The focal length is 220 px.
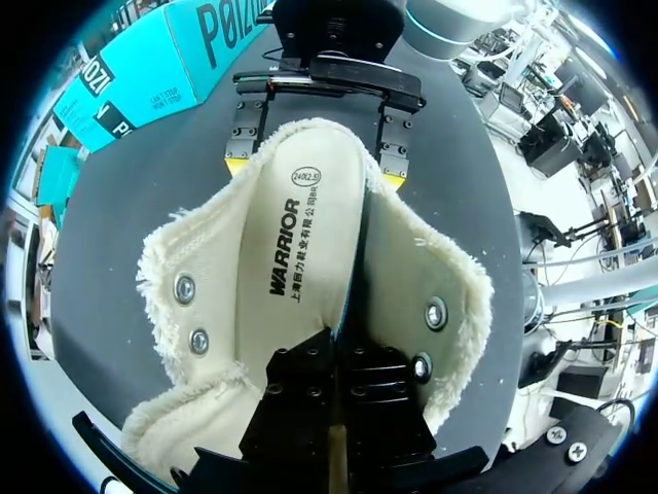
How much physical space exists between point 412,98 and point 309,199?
0.105 metres

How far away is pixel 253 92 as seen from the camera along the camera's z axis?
0.115 metres

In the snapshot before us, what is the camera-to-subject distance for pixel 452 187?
0.583ft

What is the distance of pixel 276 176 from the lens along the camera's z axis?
0.119 meters

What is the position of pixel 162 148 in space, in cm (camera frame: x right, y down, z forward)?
(-18.2, -11.0, 15.5)

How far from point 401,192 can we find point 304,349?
0.455 feet

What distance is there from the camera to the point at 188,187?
0.149 m

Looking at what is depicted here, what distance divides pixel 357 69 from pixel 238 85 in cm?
8.5

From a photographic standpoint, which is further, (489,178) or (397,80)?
(489,178)

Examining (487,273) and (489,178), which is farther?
(489,178)

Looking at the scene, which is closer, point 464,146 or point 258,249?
point 258,249

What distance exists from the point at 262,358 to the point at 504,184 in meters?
0.296

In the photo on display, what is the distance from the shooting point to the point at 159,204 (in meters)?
0.142

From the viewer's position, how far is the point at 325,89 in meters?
0.125

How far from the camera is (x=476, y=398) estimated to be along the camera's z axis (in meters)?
0.132

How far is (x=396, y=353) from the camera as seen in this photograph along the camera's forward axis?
3.23 inches

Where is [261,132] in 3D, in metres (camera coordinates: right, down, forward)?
(-0.051, -0.084, 0.129)

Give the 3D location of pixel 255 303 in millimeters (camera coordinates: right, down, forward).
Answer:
(-41, 26, 104)

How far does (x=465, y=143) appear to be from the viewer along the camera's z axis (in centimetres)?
20.1

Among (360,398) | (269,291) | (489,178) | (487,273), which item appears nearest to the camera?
(360,398)

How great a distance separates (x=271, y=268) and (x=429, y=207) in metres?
0.134

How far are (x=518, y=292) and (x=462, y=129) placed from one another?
0.674 feet

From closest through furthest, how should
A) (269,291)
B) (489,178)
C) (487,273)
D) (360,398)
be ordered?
(360,398) < (269,291) < (487,273) < (489,178)
